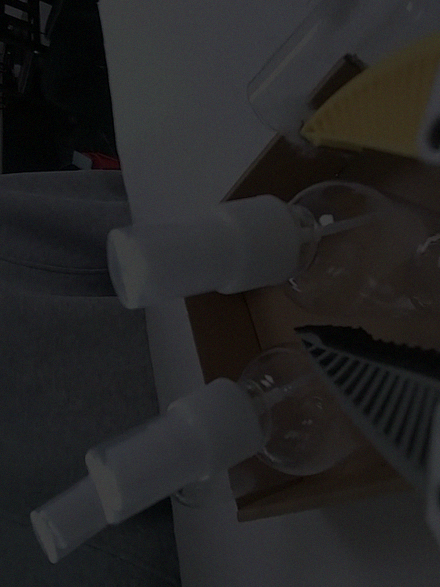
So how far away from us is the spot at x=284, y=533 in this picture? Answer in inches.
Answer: 11.4 inches.
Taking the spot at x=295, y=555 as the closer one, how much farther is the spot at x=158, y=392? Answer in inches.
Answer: 6.6 inches.
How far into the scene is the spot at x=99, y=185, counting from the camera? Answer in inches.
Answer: 21.6 inches.
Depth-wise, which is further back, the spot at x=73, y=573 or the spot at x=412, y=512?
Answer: The spot at x=73, y=573.
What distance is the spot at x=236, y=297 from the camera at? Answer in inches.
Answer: 11.7 inches.
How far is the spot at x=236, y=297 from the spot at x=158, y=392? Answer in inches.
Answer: 7.9 inches.
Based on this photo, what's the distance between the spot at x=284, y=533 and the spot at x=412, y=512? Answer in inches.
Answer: 4.2 inches.
